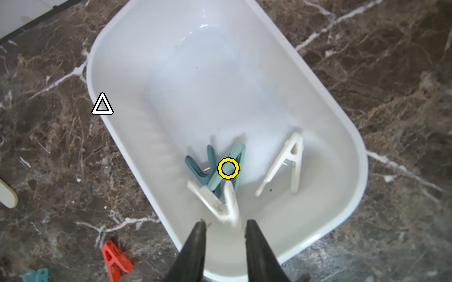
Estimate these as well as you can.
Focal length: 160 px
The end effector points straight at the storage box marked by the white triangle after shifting 5 inches to the left and 2 inches up.
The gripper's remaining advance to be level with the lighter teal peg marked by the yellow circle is 4 inches.
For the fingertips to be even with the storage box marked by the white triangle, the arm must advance 3 inches.
